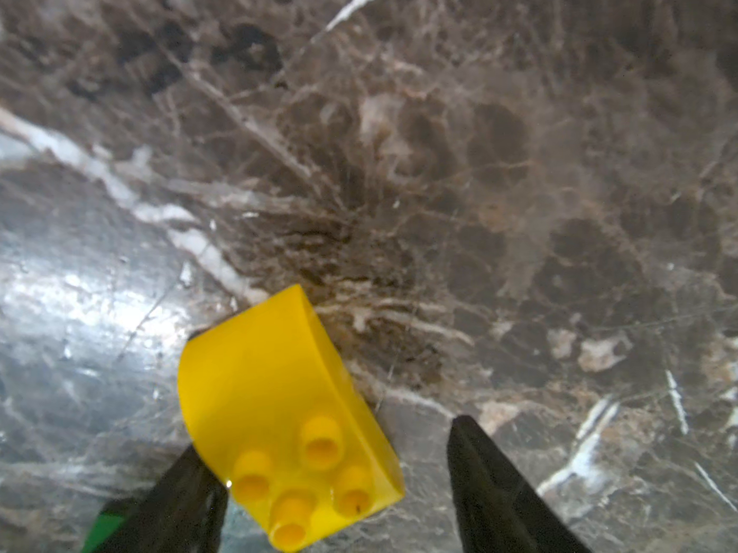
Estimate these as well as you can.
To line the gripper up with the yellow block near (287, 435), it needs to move 1.1 cm to the left.
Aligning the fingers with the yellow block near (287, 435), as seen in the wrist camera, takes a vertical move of 2.1 cm up.
